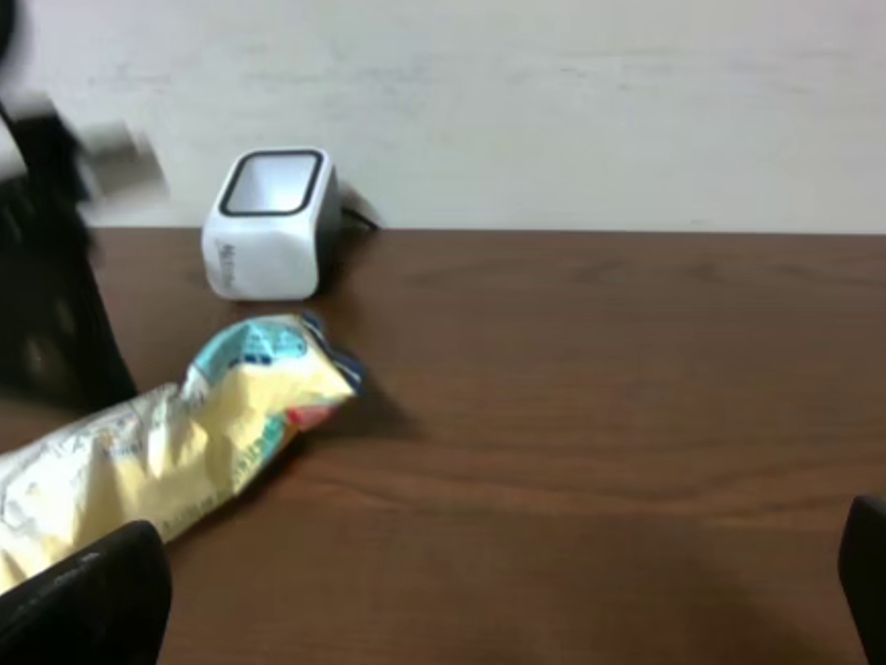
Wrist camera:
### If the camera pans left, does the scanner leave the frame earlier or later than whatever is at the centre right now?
later

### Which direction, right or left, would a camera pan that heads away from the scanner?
right

